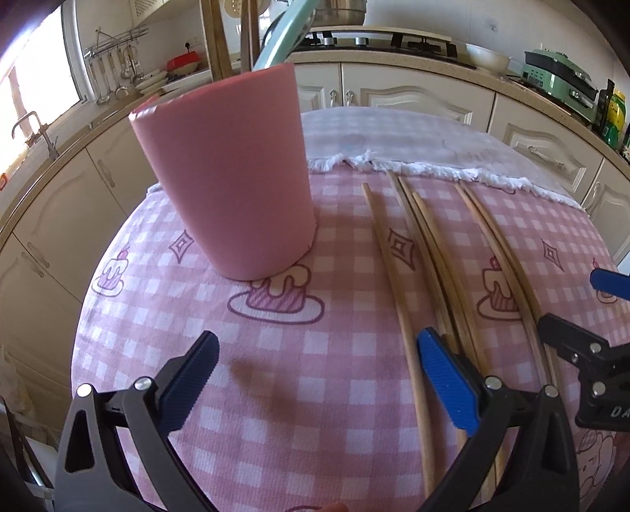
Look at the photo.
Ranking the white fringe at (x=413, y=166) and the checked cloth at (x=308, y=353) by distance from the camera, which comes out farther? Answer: the white fringe
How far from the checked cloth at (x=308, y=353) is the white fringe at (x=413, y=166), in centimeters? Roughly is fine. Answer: 18 centimeters
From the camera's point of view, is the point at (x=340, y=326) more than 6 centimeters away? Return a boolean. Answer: true
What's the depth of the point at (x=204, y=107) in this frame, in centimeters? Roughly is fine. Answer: 6 centimeters
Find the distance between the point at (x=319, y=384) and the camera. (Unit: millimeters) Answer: 103 millimeters
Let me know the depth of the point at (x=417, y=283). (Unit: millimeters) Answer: 131 millimeters
